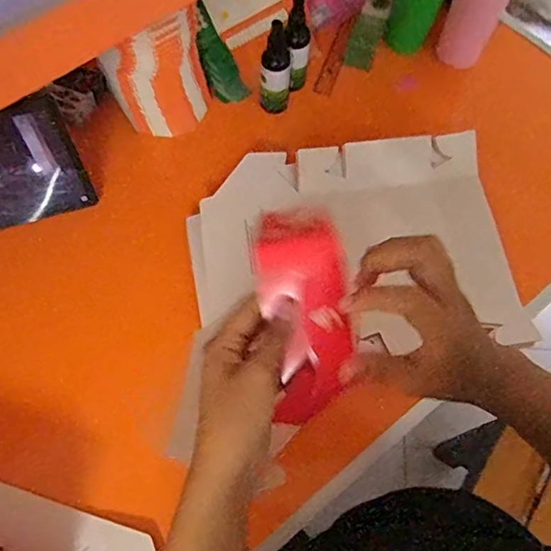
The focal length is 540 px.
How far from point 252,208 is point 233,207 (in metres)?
0.02

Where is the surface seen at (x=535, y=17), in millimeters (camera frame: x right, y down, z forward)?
(912, -906, 1980)

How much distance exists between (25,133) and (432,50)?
539 millimetres

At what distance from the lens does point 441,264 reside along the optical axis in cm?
33.2

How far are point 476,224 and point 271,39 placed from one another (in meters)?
0.34

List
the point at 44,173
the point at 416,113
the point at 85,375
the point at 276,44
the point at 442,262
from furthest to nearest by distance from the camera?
the point at 416,113 → the point at 85,375 → the point at 276,44 → the point at 44,173 → the point at 442,262

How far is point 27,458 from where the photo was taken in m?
0.67

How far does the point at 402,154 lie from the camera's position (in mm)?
677

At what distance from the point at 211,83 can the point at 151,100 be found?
0.10 meters

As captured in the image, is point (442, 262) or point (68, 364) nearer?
point (442, 262)

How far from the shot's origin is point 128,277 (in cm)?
75.8

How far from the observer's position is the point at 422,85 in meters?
0.79

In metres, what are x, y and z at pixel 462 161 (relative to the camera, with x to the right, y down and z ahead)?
(0.225, -0.137, 0.670)

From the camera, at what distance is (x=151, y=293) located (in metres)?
0.77

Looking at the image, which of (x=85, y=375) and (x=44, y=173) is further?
(x=85, y=375)

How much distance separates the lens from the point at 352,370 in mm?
387

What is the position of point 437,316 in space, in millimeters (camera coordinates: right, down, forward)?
(97, 26, 329)

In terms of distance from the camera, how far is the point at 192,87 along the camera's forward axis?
0.69 meters

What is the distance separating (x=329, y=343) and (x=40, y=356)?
0.48 meters

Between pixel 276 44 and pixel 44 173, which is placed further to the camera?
pixel 276 44

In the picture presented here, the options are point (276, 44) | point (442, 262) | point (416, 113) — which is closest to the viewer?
point (442, 262)

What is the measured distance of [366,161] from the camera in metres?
0.67

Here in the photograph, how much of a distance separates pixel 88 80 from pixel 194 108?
14.4 centimetres
